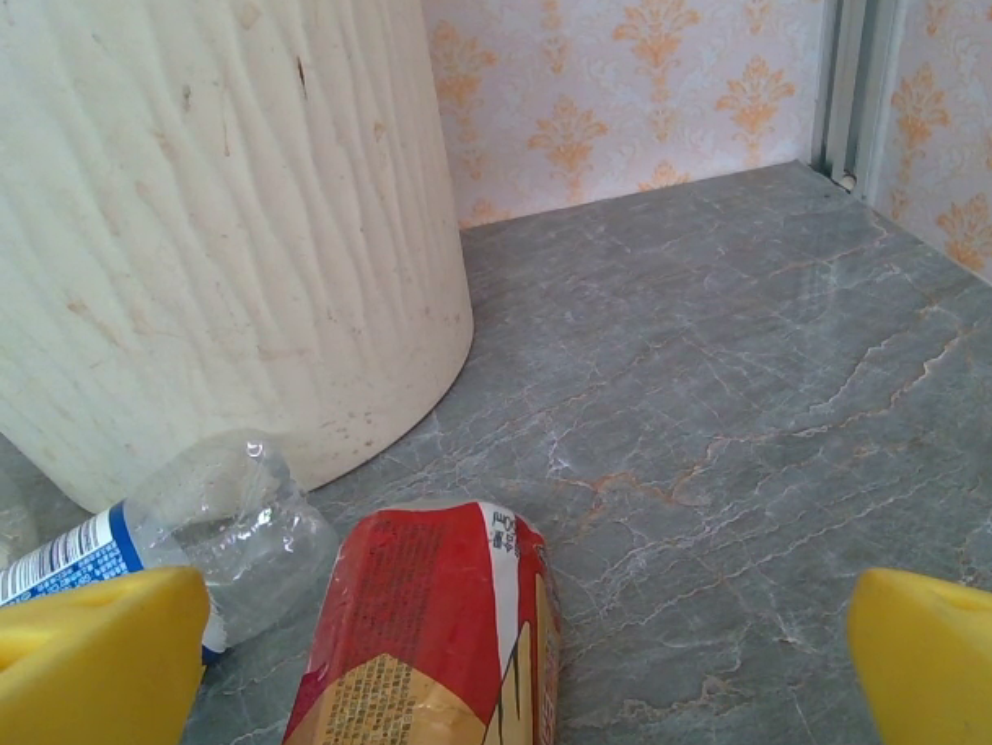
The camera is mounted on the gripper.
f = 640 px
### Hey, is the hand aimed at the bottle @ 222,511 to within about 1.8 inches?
no

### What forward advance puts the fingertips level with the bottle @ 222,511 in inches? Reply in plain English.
3.3 inches more.

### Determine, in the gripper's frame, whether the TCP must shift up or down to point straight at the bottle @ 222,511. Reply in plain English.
Go down.

